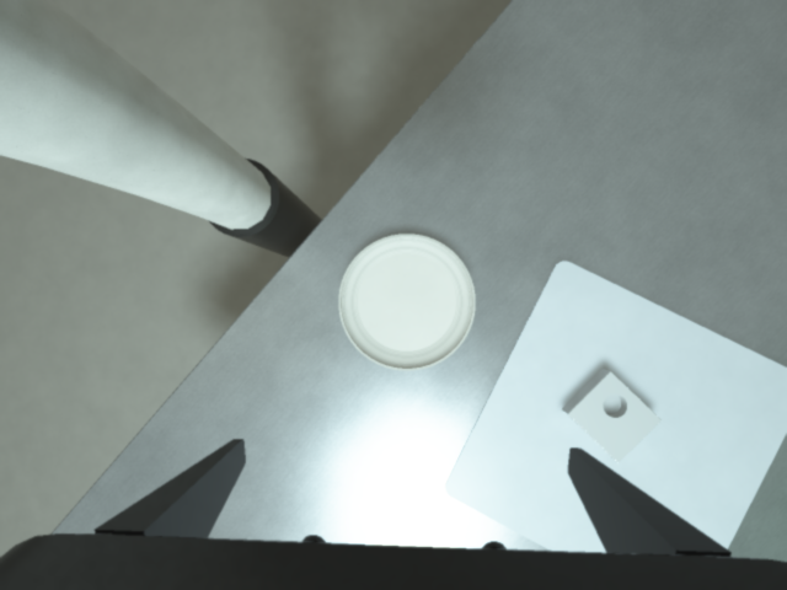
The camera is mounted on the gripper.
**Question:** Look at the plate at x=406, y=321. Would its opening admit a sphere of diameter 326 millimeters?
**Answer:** no

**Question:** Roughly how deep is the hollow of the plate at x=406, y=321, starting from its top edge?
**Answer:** about 9 millimeters

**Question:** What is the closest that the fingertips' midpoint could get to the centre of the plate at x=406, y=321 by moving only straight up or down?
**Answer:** about 52 millimeters

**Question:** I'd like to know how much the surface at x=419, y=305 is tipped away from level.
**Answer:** about 0°

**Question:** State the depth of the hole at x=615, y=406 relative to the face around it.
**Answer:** about 11 millimeters

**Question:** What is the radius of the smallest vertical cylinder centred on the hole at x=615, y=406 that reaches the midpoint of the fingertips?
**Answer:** about 227 millimeters

